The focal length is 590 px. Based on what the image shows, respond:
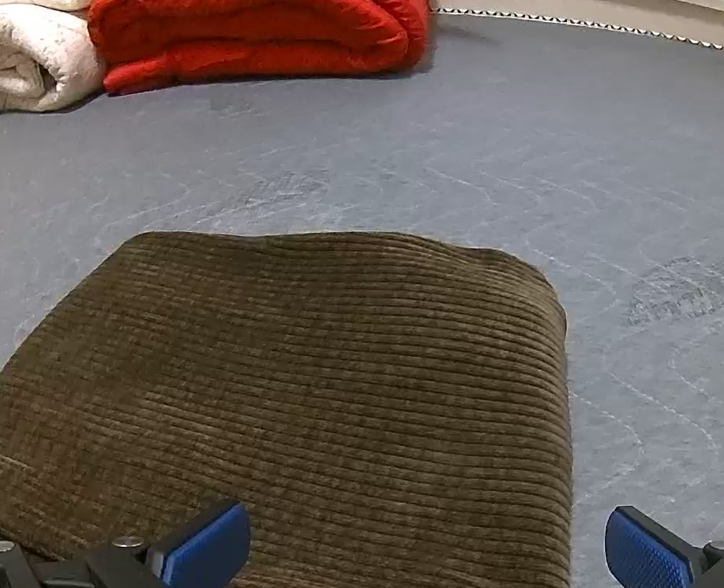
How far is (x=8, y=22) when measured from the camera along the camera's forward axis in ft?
2.974

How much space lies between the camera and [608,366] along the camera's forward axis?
0.381 metres

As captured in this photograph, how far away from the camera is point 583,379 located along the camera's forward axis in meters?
0.374

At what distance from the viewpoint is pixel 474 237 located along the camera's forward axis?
1.712 feet

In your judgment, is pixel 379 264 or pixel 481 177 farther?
pixel 481 177

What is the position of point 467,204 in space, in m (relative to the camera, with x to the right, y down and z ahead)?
(0.101, -0.090, 0.572)

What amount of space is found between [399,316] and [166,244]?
0.179m

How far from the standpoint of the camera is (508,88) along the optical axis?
87.4 centimetres

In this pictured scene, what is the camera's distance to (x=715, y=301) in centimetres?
43.6

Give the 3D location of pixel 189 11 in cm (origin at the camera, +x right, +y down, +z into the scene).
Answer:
(-29.6, -47.7, 88.5)

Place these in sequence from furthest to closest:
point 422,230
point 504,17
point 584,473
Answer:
point 504,17 > point 422,230 > point 584,473

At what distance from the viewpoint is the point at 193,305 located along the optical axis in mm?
356

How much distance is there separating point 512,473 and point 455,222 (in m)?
0.323

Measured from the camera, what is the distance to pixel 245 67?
0.955 metres

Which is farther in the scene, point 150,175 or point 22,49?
point 22,49

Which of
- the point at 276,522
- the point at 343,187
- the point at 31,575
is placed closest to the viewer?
the point at 31,575

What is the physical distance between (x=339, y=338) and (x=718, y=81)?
1070 millimetres

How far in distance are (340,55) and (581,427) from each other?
76.5 centimetres

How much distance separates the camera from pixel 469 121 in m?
0.756

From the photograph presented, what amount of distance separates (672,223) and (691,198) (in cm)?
7.6

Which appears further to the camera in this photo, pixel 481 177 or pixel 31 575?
pixel 481 177

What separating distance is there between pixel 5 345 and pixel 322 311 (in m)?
0.310

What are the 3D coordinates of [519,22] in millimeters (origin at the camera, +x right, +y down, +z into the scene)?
(360, -670, 1294)
